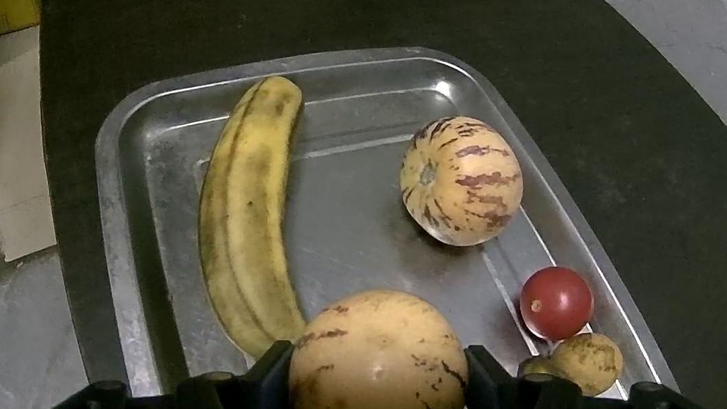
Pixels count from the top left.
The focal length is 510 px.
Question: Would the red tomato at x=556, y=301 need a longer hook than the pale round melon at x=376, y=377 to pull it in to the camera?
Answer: yes

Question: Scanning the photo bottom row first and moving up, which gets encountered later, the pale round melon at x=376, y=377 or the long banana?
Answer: the long banana

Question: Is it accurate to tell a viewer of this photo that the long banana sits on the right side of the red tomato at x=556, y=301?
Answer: no

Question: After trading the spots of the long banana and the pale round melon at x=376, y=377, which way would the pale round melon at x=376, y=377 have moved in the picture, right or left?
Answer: left

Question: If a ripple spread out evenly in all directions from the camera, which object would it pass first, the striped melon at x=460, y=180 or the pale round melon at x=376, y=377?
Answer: the pale round melon

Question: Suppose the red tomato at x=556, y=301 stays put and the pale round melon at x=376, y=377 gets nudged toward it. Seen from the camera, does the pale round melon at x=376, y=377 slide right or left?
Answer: right

